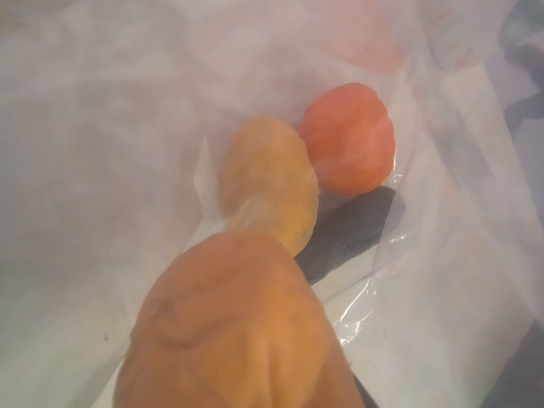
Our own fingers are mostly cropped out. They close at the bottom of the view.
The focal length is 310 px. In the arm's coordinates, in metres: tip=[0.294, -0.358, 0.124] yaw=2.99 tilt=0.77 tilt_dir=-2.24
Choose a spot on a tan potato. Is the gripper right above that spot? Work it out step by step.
Tan potato: at (269, 175)
Going straight down, the gripper lands at: (243, 390)
Gap right in the picture ≈ 0.048 m
Gap up in the picture ≈ 0.087 m
Picture right, in the arm's axes = (cos(yaw), sin(yaw)) = (cos(2.99), sin(2.99)) = (-0.989, 0.151)
Picture up, in the arm's axes = (-sin(yaw), cos(yaw)) = (-0.151, -0.989)
Move = gap right * picture right + gap up * picture up = 0.048 * (-0.989, 0.151) + 0.087 * (-0.151, -0.989) = (-0.061, -0.079) m
Goal = tip + move = (0.294, -0.358) + (-0.061, -0.079) = (0.233, -0.437) m
Distance to move = sqrt((-0.061)^2 + (-0.079)^2) = 0.100 m
Lined up (within 0.02 m)? 0.100 >= 0.02, so no
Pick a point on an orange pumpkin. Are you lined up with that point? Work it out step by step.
Orange pumpkin: at (350, 138)
Going straight down, the gripper lands at: (243, 390)
Gap right in the picture ≈ 0.108 m
Gap up in the picture ≈ 0.117 m
Picture right, in the arm's axes = (cos(yaw), sin(yaw)) = (cos(2.99), sin(2.99)) = (-0.989, 0.151)
Picture up, in the arm's axes = (-sin(yaw), cos(yaw)) = (-0.151, -0.989)
Move = gap right * picture right + gap up * picture up = 0.108 * (-0.989, 0.151) + 0.117 * (-0.151, -0.989) = (-0.124, -0.099) m
Goal = tip + move = (0.294, -0.358) + (-0.124, -0.099) = (0.170, -0.457) m
Distance to move = sqrt((-0.124)^2 + (-0.099)^2) = 0.159 m
Lined up (within 0.02 m)? 0.159 >= 0.02, so no
